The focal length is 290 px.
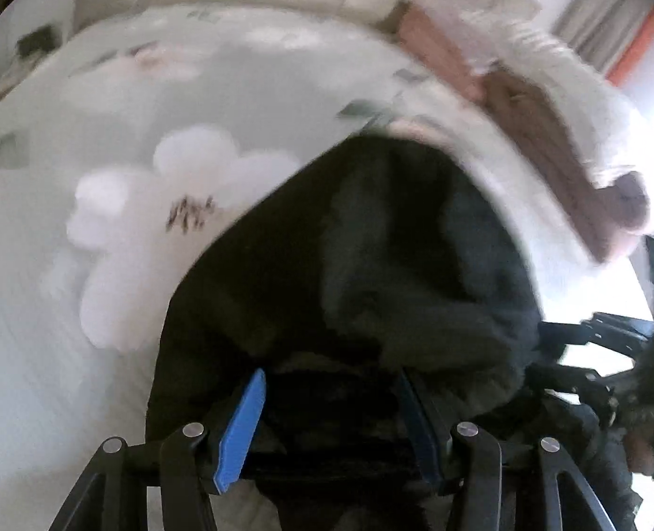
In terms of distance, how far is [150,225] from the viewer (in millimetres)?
164

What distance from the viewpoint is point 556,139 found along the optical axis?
0.449m

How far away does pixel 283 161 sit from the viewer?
230 millimetres

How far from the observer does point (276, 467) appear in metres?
0.103

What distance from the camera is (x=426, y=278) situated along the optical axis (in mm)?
129

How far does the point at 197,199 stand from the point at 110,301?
3.56 inches

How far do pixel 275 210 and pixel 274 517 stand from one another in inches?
5.90

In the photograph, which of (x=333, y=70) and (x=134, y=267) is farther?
(x=333, y=70)

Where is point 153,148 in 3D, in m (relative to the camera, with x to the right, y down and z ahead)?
(-0.146, -0.103, 0.201)

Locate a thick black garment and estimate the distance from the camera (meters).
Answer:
(387, 256), 0.130 meters

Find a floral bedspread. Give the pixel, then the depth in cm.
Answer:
[102,304], 12.8 cm

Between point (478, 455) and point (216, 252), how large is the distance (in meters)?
0.136

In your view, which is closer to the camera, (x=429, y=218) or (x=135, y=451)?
(x=135, y=451)

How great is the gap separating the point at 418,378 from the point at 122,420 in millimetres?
139

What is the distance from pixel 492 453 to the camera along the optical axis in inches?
2.28

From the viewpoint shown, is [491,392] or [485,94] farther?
[485,94]

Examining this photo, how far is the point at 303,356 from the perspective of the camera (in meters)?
0.119

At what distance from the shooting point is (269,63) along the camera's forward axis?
0.360m

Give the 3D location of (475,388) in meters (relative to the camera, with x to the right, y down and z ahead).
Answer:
(0.069, 0.056, 0.114)
